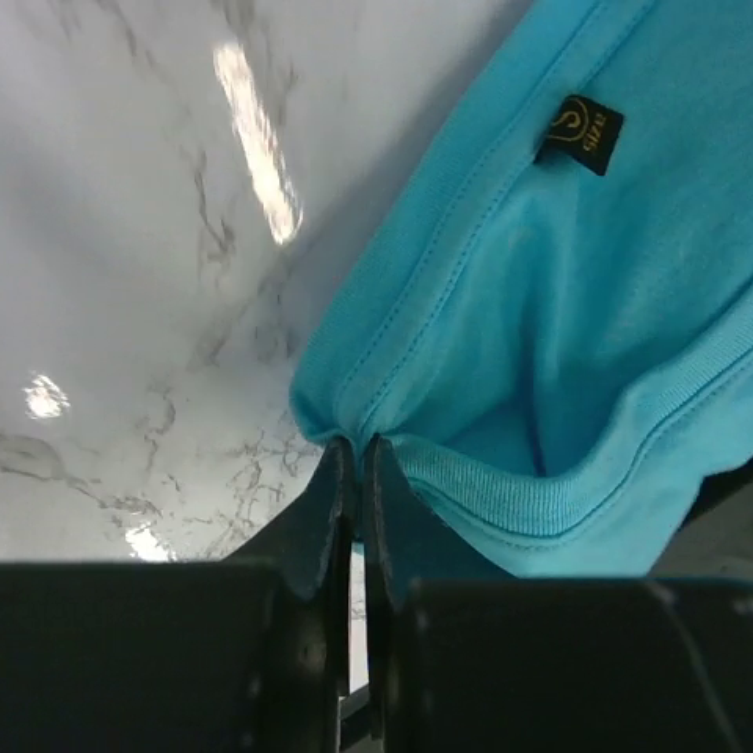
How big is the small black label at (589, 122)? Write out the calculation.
Real size ≈ 1.5 cm
Edges: (573, 157), (599, 104)
Apparent size = √((599 - 573)² + (157 - 104)²) = 59 px
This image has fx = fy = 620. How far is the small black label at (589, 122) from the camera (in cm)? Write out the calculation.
Depth = focal length · real size / apparent size = 620 · 1.5 / 59 = 15.8 cm
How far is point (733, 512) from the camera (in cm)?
33.4
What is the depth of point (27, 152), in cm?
11.8
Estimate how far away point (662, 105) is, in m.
0.157
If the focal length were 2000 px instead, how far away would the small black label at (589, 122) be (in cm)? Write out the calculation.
Depth = focal length · real size / apparent size = 2000 · 1.5 / 59 = 50.8 cm
